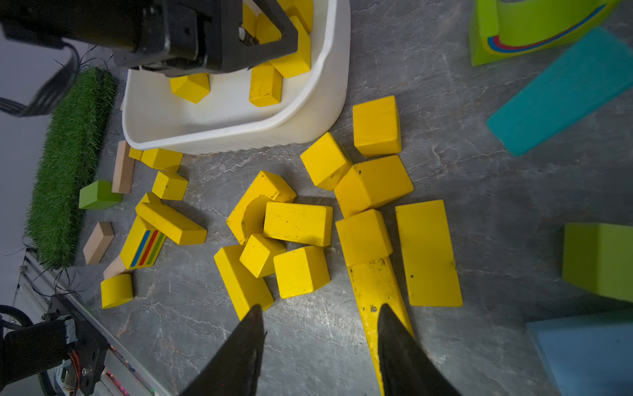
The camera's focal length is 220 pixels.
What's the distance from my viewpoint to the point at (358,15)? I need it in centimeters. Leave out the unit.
20.3
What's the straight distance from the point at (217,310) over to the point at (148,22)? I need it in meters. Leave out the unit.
0.232
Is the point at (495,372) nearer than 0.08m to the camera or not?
no
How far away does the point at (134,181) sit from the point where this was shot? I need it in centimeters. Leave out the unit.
33.7
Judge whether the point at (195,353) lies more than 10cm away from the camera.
yes
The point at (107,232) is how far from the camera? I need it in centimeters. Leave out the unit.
33.9
